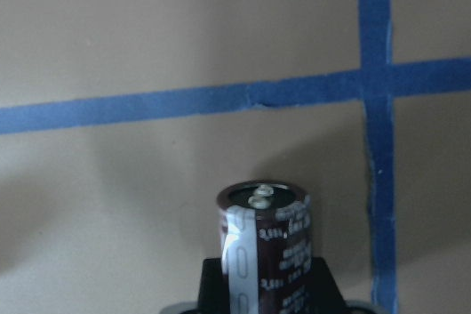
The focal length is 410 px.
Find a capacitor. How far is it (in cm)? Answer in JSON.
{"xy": [265, 214], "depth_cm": 12.2}
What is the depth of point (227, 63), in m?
0.138
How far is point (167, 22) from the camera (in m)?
0.136
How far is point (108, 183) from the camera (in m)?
0.154
